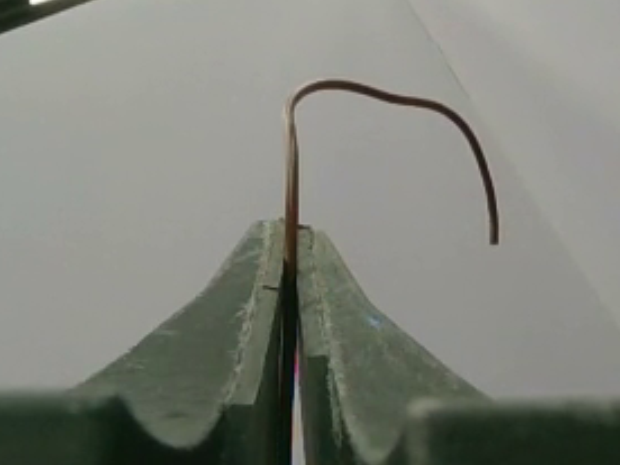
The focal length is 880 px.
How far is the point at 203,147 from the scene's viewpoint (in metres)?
0.817

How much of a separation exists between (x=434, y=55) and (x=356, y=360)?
90.5 cm

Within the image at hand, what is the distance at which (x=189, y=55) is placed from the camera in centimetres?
83.7

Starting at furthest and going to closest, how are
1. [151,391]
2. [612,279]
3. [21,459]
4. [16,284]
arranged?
[612,279], [16,284], [151,391], [21,459]

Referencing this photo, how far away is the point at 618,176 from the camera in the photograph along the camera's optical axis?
0.853m

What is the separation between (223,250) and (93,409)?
2.514 ft

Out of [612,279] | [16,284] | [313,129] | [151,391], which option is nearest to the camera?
[151,391]

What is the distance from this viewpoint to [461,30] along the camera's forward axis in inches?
35.91

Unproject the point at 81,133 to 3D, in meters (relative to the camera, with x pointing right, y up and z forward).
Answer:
(-0.202, 0.088, 0.774)

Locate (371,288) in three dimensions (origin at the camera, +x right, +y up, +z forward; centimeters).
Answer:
(5.8, -5.1, 84.3)

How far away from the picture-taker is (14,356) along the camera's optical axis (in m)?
0.705

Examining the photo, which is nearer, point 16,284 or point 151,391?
point 151,391

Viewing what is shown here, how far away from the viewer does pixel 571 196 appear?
90.8 centimetres

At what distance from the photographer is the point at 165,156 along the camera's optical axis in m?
0.799

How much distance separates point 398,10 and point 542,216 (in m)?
0.273

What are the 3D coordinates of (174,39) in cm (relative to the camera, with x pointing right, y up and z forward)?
(-13.1, 18.7, 83.5)

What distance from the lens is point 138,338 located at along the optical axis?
0.746 m

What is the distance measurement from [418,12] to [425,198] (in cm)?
21.6

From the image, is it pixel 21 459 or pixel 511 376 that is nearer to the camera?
pixel 21 459

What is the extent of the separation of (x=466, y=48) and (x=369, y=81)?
0.360 feet

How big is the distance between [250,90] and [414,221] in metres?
0.207

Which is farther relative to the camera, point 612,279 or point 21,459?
point 612,279

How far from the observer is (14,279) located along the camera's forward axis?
71.9 centimetres
